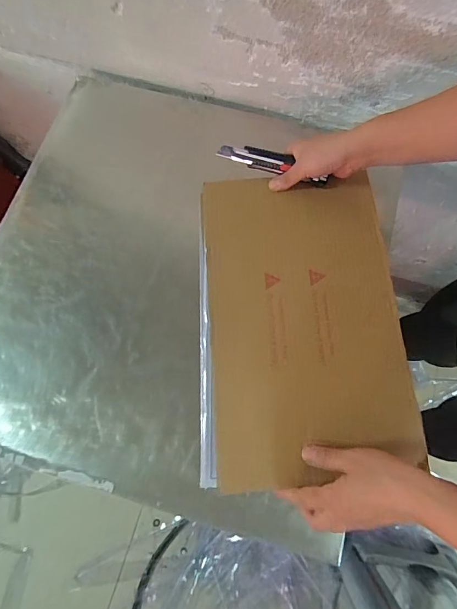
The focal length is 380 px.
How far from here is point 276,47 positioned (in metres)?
0.506

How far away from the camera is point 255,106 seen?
0.645m

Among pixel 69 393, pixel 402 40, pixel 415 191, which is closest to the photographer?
pixel 402 40

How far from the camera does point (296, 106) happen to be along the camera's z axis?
0.610 m

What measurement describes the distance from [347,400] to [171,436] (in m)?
0.240

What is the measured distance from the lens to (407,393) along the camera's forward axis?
47.1 centimetres

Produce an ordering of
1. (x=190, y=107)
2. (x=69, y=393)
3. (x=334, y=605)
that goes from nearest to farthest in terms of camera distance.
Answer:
(x=69, y=393), (x=190, y=107), (x=334, y=605)

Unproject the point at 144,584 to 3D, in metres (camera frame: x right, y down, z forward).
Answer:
(-0.251, 0.860, 1.365)

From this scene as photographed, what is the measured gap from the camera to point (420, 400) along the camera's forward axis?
1.344 meters

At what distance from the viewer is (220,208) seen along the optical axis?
539mm

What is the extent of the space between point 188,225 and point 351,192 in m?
0.276

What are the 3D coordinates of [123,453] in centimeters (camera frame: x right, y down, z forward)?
(-13.5, 19.1, 55.4)

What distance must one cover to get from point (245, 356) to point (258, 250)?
14.4 centimetres

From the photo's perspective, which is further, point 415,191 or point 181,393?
point 415,191

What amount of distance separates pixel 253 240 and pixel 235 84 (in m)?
0.305

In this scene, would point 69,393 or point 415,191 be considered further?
point 415,191

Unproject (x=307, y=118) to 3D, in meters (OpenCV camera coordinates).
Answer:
(0.144, -0.339, 0.628)

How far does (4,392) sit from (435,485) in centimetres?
56.2

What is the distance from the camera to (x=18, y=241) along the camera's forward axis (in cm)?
63.4

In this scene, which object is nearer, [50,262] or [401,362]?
[401,362]

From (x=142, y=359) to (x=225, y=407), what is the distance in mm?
152

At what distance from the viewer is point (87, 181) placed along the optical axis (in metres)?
0.653

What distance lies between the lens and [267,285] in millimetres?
513
